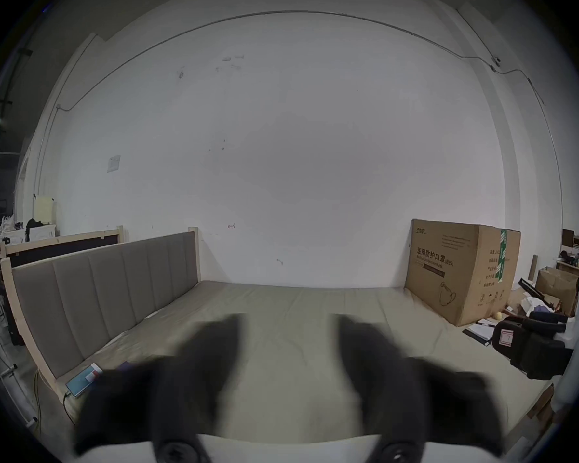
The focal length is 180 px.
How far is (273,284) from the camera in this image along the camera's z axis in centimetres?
120.4

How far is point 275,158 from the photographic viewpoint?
113.1 centimetres

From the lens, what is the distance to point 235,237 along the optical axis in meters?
1.192

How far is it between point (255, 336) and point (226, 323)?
15.6cm

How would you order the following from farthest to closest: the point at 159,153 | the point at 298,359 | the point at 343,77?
the point at 159,153 → the point at 343,77 → the point at 298,359

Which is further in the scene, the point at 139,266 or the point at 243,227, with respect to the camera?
the point at 243,227

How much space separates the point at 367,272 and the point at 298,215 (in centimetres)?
60.1

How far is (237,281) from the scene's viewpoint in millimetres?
1217

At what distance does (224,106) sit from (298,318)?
4.764ft

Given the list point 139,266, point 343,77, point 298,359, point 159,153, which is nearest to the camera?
point 298,359

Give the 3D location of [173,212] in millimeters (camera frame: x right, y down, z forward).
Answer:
(-857, -146, 1200)

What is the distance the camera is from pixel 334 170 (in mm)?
1117

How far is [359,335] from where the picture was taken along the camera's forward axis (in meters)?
0.634

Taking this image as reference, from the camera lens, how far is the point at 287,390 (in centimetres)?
37.9

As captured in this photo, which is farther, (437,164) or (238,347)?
(437,164)

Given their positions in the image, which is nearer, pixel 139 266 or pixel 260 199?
pixel 139 266

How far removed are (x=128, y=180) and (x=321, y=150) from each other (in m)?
1.641

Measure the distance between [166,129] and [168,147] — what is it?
0.180 m

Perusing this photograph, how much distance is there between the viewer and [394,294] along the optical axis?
102.9 centimetres

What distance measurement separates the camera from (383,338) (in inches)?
23.33

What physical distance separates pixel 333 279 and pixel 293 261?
29.0 cm

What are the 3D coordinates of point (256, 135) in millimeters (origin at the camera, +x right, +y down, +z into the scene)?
(-219, -647, 1121)

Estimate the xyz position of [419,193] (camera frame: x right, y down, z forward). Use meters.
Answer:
(0.919, -0.272, 1.092)
